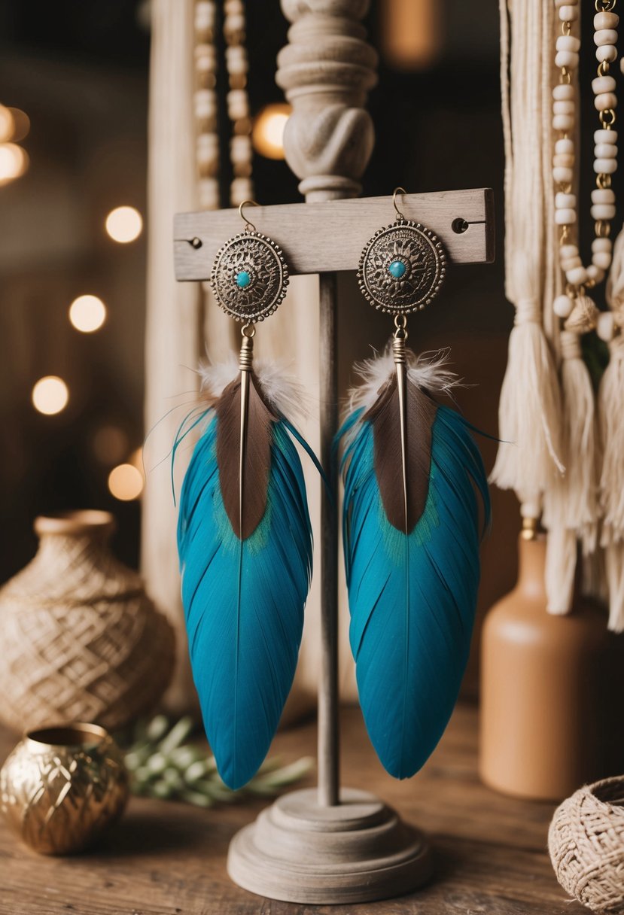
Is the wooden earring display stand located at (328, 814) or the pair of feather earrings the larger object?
the wooden earring display stand

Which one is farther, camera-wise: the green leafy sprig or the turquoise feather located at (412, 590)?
the green leafy sprig

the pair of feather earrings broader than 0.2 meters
no

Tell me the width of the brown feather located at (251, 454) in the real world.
about 0.014 meters

